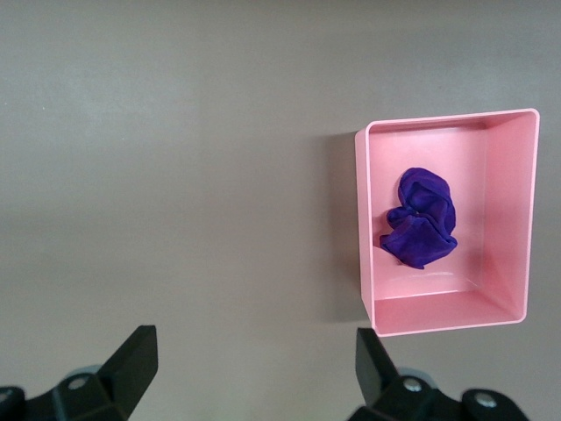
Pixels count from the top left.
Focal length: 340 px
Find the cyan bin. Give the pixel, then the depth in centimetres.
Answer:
I can't find the cyan bin in this picture.
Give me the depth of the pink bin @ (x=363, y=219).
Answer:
52.8 cm.
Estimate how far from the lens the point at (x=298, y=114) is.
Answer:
54.1 cm.
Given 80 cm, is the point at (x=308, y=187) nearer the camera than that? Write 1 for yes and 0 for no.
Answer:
1
